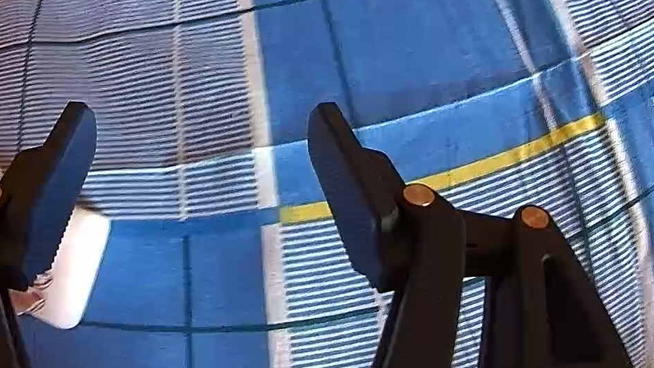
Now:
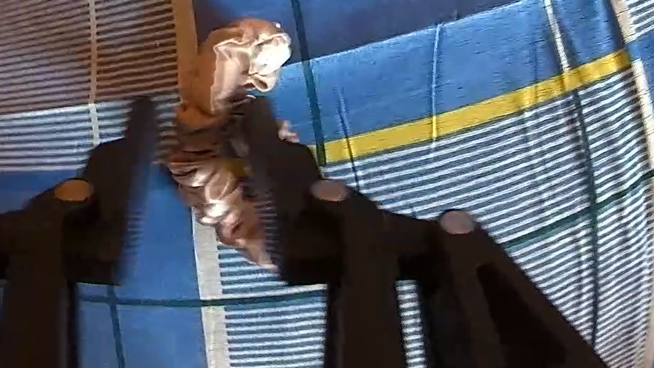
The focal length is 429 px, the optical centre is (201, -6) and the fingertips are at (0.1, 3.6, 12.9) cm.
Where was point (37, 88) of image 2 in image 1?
[124, 151]
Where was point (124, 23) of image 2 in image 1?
[205, 102]
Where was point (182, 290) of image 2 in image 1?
[251, 316]
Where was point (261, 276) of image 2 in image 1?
[322, 299]
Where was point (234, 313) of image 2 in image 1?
[297, 334]
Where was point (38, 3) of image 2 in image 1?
[124, 81]
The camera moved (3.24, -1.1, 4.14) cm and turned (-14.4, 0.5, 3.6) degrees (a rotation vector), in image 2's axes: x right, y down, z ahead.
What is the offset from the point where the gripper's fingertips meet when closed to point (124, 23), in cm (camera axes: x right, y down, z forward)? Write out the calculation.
In image 1: (205, 102)
Lens distortion: small
With the camera's turn undone = (205, 102) rotated by (14.4, -0.5, -3.6) degrees = (204, -8)
Shift in x = 204 − 124 = 80 px
Pixels from centre = 204 − 201 = 3 px
Depth = (focal length × move right − pixels from centre × move ahead) / shift = (429 × 3.24 − 3 × 4.14) / 80 = (1389.96 − 12.42) / 80 = 1377.54 / 80 = 17.2 cm
Right of the camera = (x − centre x) × depth / focal length = (124 − 201) × 17.2 / 429 = -3.1 cm
Down from the camera = (y − centre y) × depth / focal length = (23 − (-6)) × 17.2 / 429 = 1.2 cm
Offset = (right, down, depth) − fingertips = (-3.1, 1.2, 17.2) − (0.1, 3.6, 12.9) = (-3.2, -2.4, 4.3) cm
If I closed now, would that point be between the fingertips? no
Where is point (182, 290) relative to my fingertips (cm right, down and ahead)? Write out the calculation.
In image 1: (251, 316)
Lens distortion: too large to triangulate
Depth by eye ≈ 11.9 cm
Right of the camera ≈ -0.6 cm
Down from the camera ≈ 9.9 cm
Offset = (right, down, depth) − fingertips = (-0.6, 9.9, 11.9) − (0.1, 3.6, 12.9) = (-0.7, 6.3, -1.0) cm
If I closed now, would that point be between the fingertips? no
